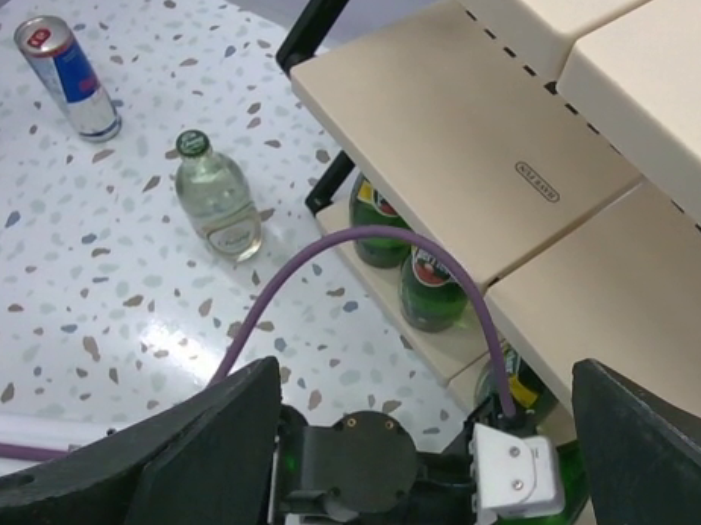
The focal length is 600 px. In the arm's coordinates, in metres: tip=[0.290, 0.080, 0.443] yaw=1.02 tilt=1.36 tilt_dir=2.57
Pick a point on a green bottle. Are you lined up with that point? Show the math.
Green bottle: at (434, 299)
Going straight down, the gripper lands at: (404, 515)
Error right in the image ≈ 0.024 m
Error up in the image ≈ 0.188 m
Image right, in the arm's axes = (cos(yaw), sin(yaw)) = (cos(1.02), sin(1.02)) = (0.523, 0.852)
Image up, in the arm's axes = (-sin(yaw), cos(yaw)) = (-0.852, 0.523)
Move = error right × image right + error up × image up = 0.024 × (0.523, 0.852) + 0.188 × (-0.852, 0.523) = (-0.148, 0.119) m
Goal = tip + move = (0.290, 0.080) + (-0.148, 0.119) = (0.142, 0.199) m
Length of the move = √((-0.148)² + 0.119²) = 0.190 m
Lined up (within 0.02 m)? 0.190 ≥ 0.02, so no
